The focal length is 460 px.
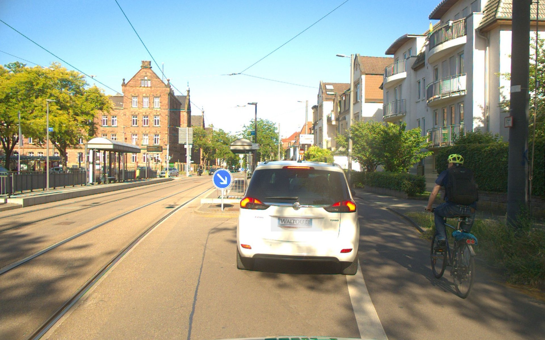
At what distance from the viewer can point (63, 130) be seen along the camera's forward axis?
5087 centimetres

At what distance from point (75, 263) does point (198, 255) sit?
1.98m

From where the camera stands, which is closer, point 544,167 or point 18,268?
point 18,268

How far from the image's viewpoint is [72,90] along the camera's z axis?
185 feet

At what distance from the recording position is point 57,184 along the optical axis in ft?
84.6

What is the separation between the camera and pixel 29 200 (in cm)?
1761

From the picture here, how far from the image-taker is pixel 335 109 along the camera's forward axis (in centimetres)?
6637

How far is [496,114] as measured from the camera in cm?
2398

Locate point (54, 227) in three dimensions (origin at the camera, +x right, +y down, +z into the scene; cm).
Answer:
(-570, 147, 1175)

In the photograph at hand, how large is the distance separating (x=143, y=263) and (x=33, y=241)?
3.62 metres

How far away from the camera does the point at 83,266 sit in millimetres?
7173

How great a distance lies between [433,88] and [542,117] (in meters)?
10.3

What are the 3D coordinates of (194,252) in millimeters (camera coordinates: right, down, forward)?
(-1512, 1481, 8357)

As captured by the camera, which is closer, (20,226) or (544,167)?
(20,226)

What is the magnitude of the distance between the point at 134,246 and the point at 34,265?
2107 millimetres

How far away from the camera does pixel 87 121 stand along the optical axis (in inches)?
2308

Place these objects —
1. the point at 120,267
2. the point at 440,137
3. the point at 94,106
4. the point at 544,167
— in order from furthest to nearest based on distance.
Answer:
the point at 94,106, the point at 440,137, the point at 544,167, the point at 120,267

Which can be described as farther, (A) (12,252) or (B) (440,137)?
(B) (440,137)

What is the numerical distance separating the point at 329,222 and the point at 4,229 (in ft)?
30.1

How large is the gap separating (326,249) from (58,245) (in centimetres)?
586

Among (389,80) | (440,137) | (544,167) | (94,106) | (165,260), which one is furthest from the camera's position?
(94,106)

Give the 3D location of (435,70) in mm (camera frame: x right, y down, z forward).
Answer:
(10479, -6082, 30344)

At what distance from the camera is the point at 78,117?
56368 millimetres
